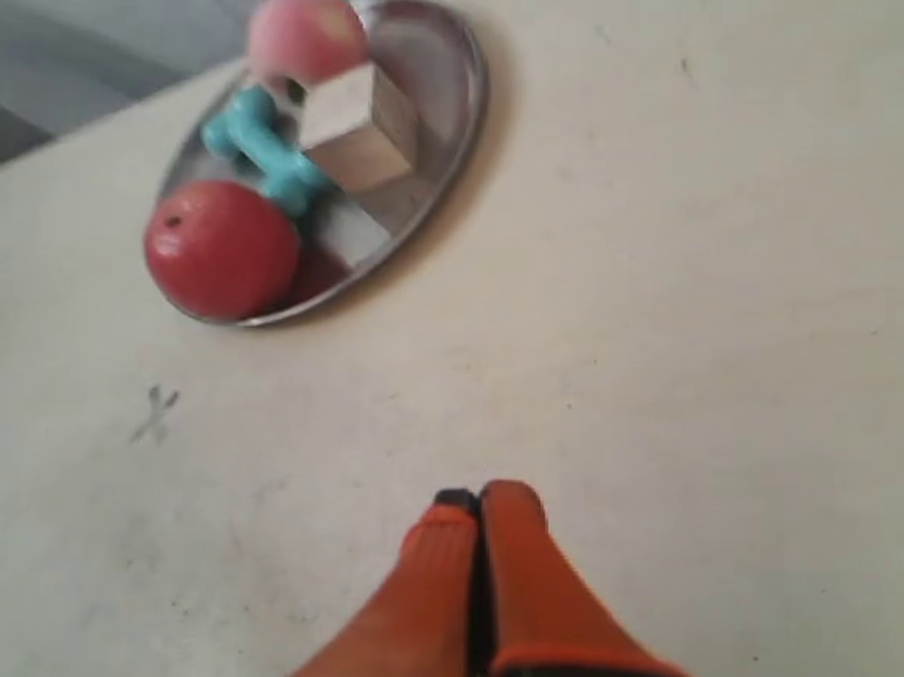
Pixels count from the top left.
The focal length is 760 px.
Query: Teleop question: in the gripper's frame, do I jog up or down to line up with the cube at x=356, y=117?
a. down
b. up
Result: b
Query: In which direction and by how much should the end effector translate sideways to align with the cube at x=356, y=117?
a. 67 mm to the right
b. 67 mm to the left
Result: b
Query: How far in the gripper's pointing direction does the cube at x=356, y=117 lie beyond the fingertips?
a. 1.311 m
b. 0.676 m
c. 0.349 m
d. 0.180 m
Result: c
